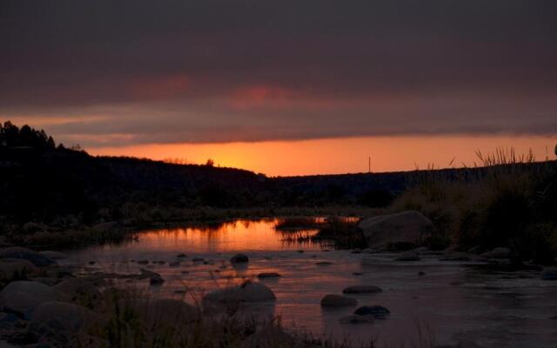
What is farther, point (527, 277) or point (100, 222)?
point (100, 222)

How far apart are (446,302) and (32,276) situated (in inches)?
263

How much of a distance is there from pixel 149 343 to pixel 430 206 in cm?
1600

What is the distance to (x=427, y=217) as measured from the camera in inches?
777

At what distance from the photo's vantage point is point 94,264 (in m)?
14.9

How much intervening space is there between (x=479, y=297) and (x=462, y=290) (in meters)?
0.69

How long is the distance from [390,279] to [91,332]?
6.71 metres

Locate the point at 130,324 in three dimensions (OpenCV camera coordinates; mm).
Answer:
(-1105, 1118, 5527)

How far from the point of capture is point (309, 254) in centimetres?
1648

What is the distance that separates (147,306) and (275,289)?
506 centimetres

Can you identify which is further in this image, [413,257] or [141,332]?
[413,257]

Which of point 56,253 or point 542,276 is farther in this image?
point 56,253

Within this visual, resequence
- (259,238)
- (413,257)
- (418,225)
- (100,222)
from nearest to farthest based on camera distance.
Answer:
1. (413,257)
2. (418,225)
3. (259,238)
4. (100,222)

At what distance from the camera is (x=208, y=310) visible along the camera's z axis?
21.0 ft

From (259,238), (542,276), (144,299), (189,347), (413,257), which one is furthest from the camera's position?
(259,238)

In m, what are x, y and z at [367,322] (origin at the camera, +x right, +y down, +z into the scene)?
(0.94, 1.56, 7.82)

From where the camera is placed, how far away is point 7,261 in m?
13.1

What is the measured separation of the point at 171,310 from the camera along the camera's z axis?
6344 mm

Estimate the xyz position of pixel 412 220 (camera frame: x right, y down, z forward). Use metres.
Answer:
(3.28, 1.14, 18.20)

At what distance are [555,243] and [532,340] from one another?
25.1ft

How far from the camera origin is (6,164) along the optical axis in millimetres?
47375

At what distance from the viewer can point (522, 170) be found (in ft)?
55.5

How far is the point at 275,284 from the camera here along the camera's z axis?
37.0 feet
